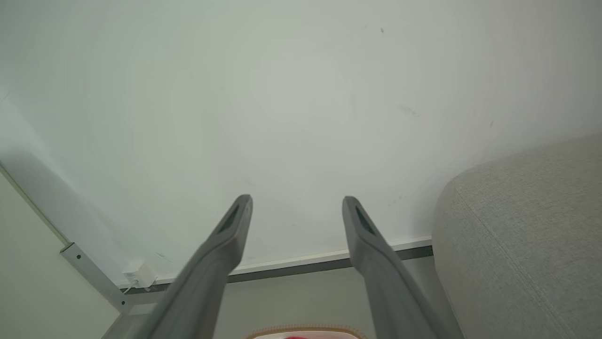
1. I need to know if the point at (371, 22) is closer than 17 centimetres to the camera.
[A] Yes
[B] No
[B]
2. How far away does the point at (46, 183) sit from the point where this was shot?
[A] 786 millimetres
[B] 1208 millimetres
[A]
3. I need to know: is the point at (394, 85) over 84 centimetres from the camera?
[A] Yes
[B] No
[B]
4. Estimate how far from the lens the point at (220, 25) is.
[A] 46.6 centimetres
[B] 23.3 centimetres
[A]
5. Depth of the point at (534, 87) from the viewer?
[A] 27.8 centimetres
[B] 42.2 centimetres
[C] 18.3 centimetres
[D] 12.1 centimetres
[B]
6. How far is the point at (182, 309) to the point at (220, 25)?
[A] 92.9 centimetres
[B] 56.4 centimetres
[B]
